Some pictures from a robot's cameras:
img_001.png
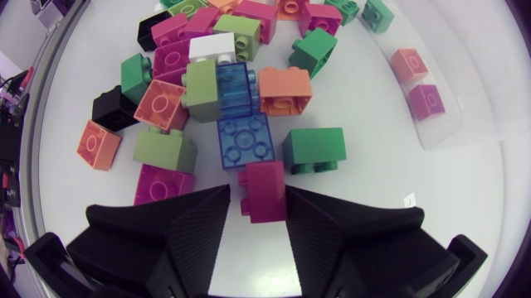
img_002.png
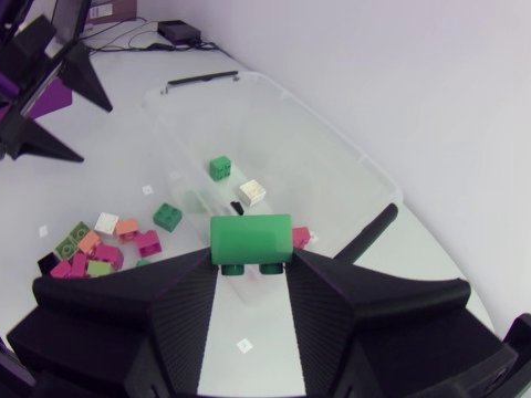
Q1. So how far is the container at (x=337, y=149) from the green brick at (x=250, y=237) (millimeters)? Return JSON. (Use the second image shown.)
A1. {"value_mm": 232}

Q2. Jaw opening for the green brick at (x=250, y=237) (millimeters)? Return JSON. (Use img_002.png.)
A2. {"value_mm": 19}

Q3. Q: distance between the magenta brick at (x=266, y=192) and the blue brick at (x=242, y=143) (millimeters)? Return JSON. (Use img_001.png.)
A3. {"value_mm": 33}

